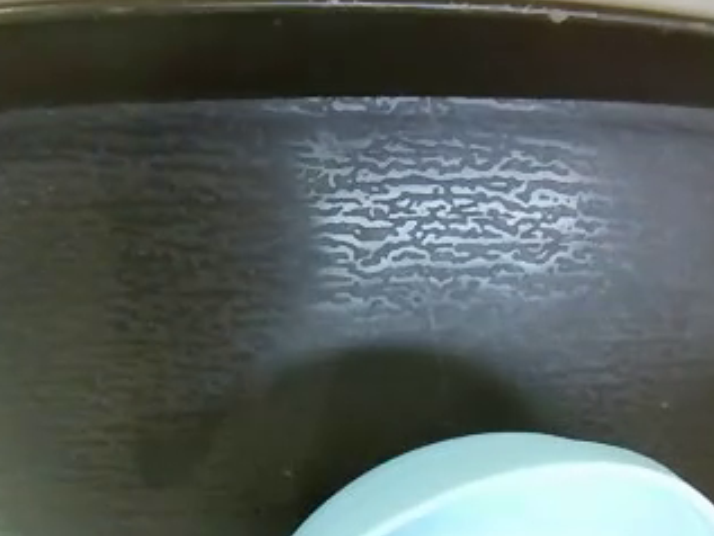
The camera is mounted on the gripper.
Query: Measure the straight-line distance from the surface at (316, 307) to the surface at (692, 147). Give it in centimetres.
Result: 9.7 centimetres.
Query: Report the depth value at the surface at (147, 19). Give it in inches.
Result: 5.1 inches.
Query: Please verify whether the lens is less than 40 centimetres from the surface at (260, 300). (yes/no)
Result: Yes.
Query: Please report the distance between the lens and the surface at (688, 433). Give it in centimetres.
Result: 20.3 centimetres.
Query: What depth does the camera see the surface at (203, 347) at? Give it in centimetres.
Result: 16.9 centimetres.
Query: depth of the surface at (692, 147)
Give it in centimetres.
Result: 18.3 centimetres.
